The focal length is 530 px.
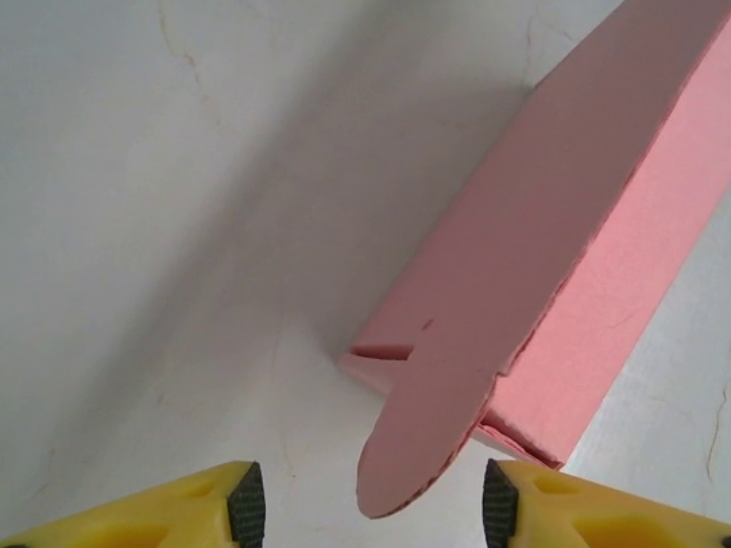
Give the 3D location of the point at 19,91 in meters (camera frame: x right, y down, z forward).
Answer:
(-0.143, -0.075, 0.220)

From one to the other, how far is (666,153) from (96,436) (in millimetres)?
209

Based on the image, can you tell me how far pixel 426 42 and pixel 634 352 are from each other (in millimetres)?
167

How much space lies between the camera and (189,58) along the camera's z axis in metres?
0.230

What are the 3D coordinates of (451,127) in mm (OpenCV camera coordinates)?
(38, -65, 238)

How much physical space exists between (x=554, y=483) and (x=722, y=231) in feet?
0.725

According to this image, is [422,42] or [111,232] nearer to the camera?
[111,232]

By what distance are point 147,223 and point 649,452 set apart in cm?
23.1

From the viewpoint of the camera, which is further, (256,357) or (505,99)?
(505,99)

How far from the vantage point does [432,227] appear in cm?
22.8

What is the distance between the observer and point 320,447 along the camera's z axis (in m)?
0.207

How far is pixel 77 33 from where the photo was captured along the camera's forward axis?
22.7 centimetres

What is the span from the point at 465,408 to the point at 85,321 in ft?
0.561

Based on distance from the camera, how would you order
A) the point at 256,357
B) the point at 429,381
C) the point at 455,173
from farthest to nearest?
the point at 455,173 → the point at 256,357 → the point at 429,381

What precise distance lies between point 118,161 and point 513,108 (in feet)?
0.570

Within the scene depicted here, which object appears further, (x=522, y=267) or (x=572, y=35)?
(x=572, y=35)

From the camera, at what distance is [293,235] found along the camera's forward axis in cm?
22.1

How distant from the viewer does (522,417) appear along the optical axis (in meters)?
0.116

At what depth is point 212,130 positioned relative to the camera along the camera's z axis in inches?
8.89

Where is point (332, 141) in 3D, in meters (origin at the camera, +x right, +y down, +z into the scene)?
(-0.014, -0.057, 0.231)

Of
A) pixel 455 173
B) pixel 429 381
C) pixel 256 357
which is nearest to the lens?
pixel 429 381

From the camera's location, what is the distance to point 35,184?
21.3 cm

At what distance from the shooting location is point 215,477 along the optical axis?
8.2cm
